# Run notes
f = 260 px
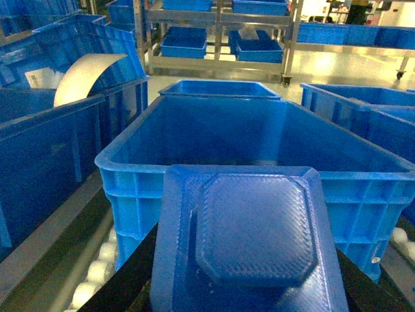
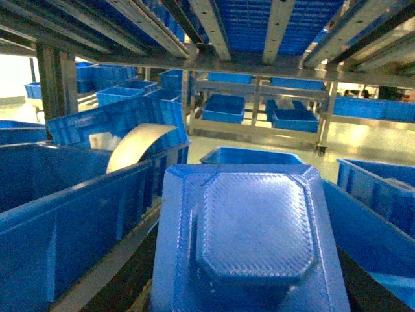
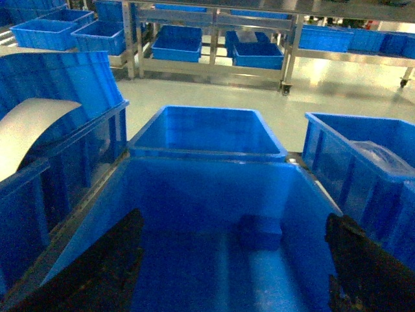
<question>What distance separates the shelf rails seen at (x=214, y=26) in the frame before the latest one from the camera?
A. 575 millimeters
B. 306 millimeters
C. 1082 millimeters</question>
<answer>A. 575 millimeters</answer>
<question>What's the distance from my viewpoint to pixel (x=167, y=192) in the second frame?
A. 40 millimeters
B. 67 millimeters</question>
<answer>B. 67 millimeters</answer>
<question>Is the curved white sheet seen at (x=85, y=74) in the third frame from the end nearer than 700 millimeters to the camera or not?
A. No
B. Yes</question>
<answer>B. Yes</answer>
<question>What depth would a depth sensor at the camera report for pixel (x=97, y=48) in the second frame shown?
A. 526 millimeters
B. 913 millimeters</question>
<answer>B. 913 millimeters</answer>
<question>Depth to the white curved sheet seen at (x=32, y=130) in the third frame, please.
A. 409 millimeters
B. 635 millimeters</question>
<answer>A. 409 millimeters</answer>
